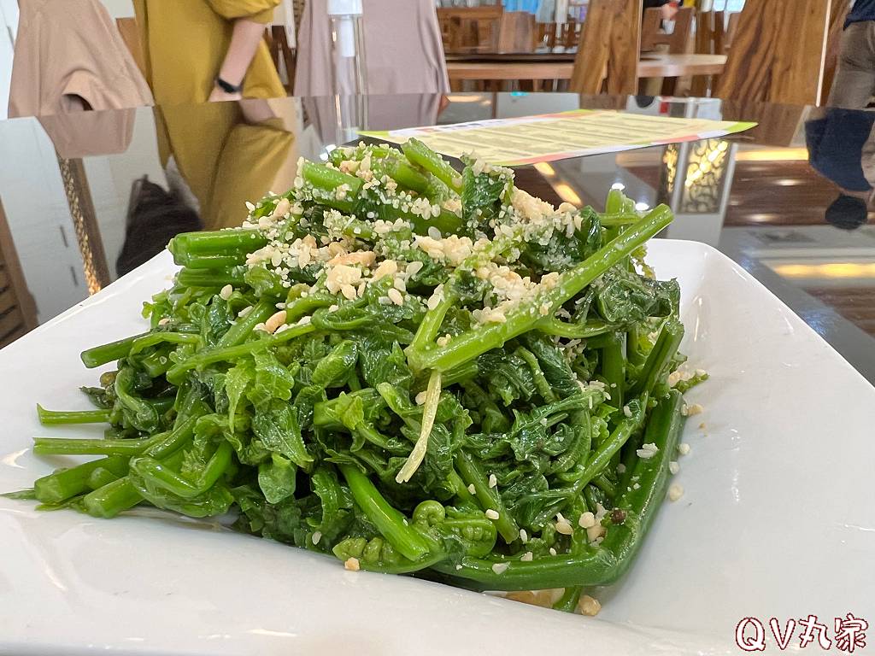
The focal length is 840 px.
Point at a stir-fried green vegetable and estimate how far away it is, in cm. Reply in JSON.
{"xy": [400, 377], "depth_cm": 20.7}
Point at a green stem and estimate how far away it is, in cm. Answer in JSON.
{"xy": [532, 307], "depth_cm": 20.8}
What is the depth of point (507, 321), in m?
0.206
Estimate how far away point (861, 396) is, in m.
0.215
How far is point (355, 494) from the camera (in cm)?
20.3
